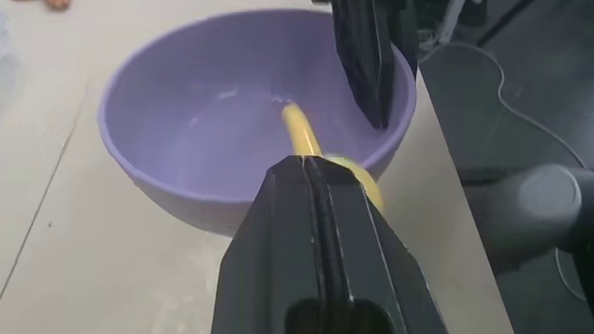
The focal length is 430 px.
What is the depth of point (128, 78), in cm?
21.0
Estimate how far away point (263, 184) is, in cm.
7.7
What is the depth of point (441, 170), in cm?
35.7
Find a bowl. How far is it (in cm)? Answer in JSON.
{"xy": [192, 124], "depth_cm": 23.2}
